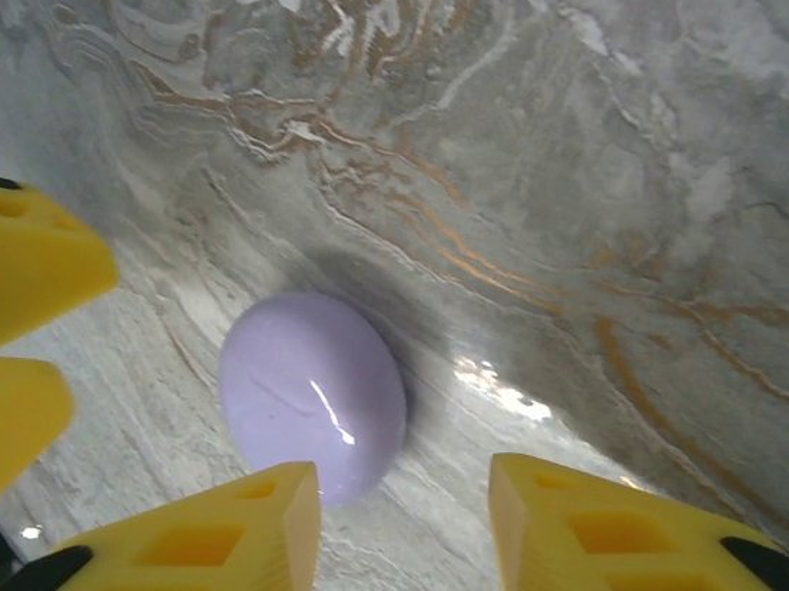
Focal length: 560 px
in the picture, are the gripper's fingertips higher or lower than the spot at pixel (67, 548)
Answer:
In the picture, the gripper's fingertips appear higher than the spot at pixel (67, 548).
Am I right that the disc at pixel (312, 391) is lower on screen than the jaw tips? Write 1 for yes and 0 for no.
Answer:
0.
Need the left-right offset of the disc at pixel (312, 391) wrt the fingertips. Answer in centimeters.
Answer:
Best guess: 1.8 centimeters to the left.
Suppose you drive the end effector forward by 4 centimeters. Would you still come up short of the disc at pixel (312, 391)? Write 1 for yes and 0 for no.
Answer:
0
